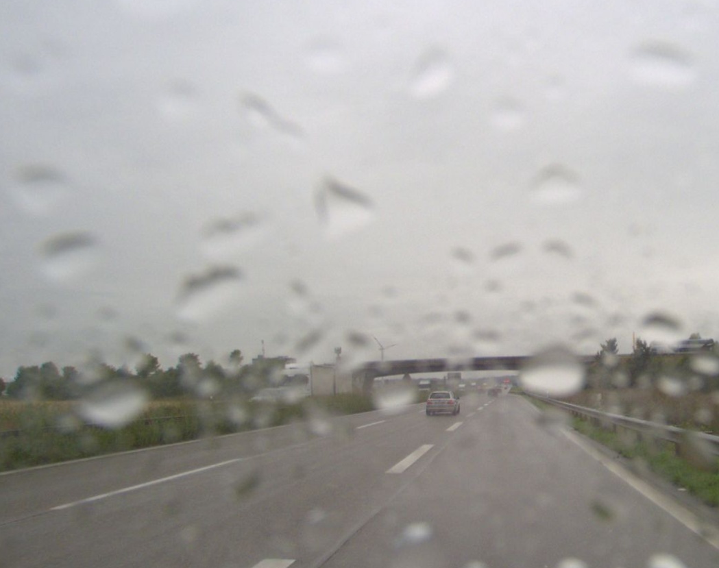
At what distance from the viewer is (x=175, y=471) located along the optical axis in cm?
1330

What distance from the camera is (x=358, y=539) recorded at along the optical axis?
6515mm

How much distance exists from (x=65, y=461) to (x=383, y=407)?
127ft

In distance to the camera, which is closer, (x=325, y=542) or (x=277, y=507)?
(x=325, y=542)

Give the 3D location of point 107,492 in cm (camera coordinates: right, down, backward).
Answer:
(-373, 319, -1075)

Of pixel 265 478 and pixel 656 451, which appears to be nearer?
pixel 265 478

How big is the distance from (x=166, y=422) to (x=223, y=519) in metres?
13.9

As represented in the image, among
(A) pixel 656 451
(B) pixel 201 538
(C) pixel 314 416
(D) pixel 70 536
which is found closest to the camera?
(B) pixel 201 538

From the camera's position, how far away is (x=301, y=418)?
3318 cm

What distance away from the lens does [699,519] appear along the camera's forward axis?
6724 millimetres

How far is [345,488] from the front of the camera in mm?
10161

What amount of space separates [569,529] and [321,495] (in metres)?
4.09

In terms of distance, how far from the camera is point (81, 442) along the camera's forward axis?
56.1ft

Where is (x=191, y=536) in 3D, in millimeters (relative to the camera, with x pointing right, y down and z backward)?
(-1722, 2643, -7209)

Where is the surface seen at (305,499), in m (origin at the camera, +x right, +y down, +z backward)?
(-0.70, 2.92, -9.13)

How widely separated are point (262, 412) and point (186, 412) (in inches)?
254

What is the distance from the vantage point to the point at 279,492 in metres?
10.0

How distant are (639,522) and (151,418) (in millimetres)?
17585

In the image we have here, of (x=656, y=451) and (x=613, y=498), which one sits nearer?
(x=613, y=498)

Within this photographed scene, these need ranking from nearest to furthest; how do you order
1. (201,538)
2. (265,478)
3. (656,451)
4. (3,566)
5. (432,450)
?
(3,566) → (201,538) → (265,478) → (656,451) → (432,450)

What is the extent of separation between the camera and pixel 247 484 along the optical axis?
11127 millimetres

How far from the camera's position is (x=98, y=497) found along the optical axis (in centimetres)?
1028

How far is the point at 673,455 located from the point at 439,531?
752 cm
